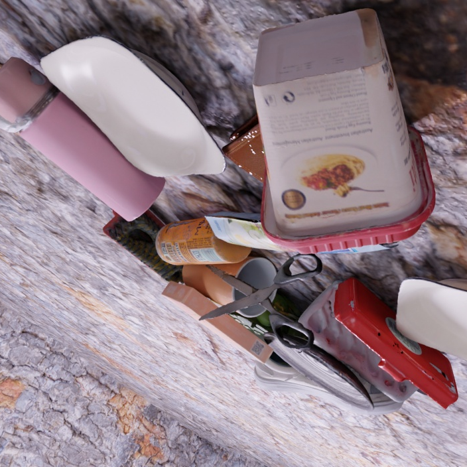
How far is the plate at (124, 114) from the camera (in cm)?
56.5
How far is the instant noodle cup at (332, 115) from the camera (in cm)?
39.7
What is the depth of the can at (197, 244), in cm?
75.6
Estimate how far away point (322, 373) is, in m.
0.812
